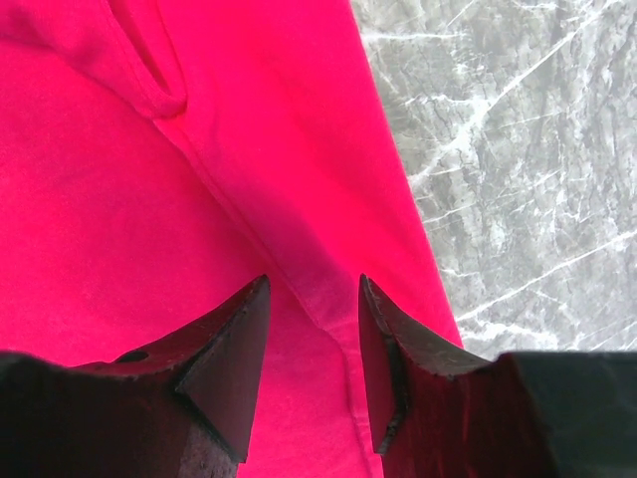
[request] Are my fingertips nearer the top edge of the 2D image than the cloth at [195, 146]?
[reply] no
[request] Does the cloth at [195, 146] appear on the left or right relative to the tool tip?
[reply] left
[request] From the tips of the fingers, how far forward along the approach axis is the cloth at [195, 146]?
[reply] 26 millimeters
